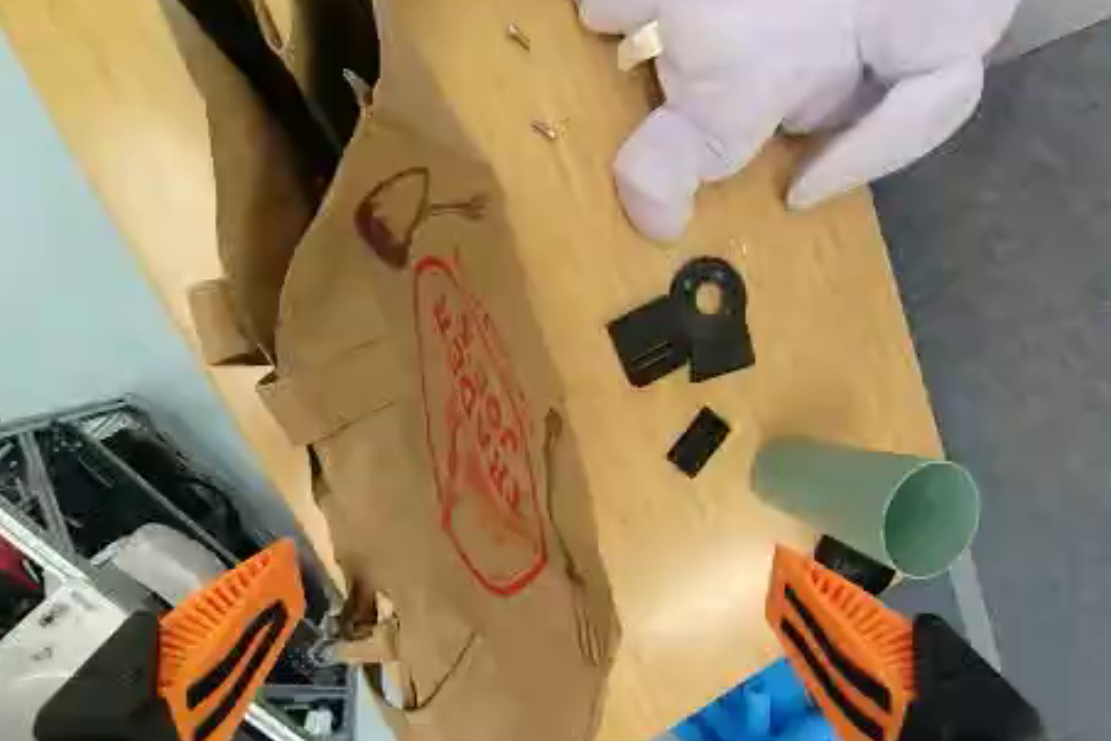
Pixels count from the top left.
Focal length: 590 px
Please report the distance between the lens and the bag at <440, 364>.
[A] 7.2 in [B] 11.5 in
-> B
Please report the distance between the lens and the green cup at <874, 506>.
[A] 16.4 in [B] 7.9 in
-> A
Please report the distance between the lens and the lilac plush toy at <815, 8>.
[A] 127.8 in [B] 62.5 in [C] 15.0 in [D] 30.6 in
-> C
